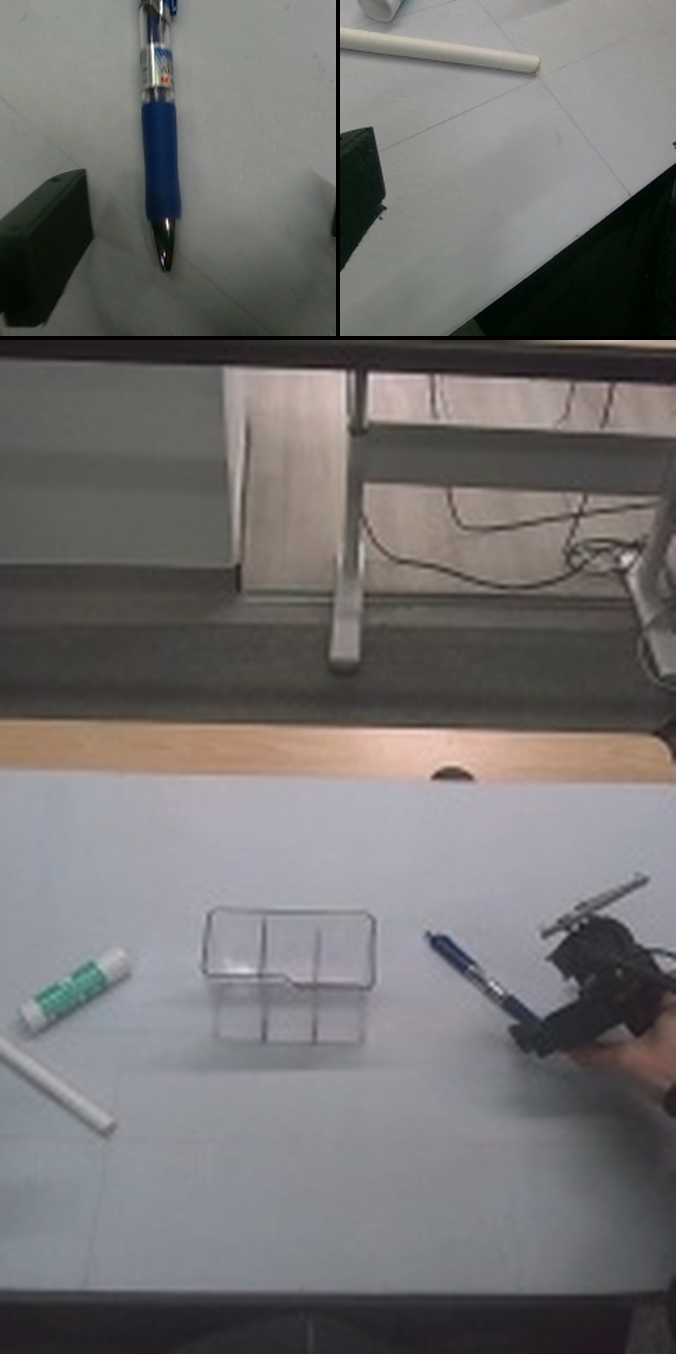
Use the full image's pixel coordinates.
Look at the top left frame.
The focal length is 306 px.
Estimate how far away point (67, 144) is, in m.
0.11
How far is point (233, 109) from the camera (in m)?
0.11
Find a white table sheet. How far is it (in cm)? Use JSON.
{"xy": [323, 84], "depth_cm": 11.1}
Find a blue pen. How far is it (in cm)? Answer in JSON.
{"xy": [160, 144], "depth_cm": 10.0}
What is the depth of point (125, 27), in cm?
11.6
